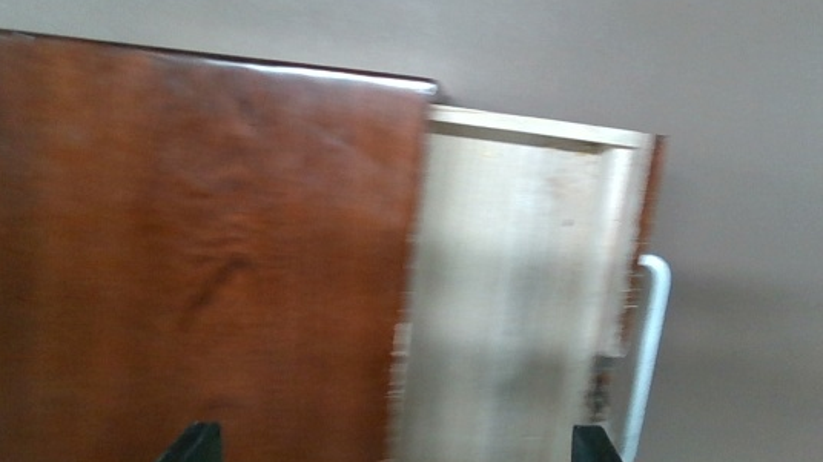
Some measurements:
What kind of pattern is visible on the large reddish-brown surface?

Wood grain

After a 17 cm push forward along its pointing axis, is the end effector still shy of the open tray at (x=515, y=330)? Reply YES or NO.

YES.

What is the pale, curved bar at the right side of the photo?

It is a handle on the front of the drawer.

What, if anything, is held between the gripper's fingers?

The gripper's fingers are not holding anything.

